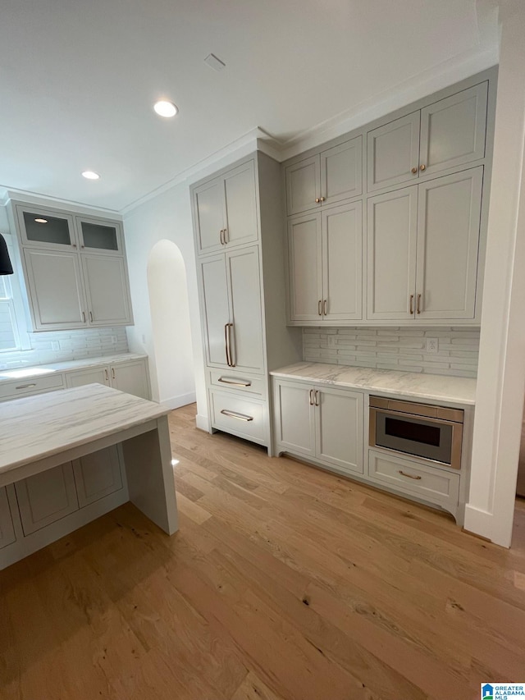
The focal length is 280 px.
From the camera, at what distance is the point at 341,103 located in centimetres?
207

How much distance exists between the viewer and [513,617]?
133 centimetres

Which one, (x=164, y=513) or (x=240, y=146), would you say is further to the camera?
(x=240, y=146)

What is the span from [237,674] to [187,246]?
3394 mm

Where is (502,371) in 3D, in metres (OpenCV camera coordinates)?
(1.33, 0.12, 1.58)

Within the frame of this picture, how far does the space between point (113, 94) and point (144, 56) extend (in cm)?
41

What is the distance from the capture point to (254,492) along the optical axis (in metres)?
2.30

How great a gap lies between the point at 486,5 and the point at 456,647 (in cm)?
294

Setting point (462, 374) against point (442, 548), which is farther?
point (462, 374)

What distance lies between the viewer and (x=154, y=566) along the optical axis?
1.67m

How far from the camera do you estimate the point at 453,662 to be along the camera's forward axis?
1.17m

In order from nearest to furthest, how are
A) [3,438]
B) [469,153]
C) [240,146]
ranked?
[3,438] < [469,153] < [240,146]

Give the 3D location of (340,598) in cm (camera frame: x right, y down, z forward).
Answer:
(39, 127, 145)

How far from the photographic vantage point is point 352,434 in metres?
2.29

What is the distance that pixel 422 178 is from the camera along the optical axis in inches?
77.2

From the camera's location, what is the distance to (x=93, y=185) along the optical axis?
3184 millimetres

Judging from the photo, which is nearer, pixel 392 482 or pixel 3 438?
pixel 3 438

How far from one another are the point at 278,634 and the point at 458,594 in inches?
36.6

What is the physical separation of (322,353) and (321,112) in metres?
2.01

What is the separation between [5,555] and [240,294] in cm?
244

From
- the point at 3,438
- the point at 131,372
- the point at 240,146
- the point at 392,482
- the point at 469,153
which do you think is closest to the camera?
the point at 3,438

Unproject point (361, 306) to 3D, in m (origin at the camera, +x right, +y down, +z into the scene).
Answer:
(0.82, -0.36, 2.36)

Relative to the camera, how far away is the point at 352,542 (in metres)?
1.78
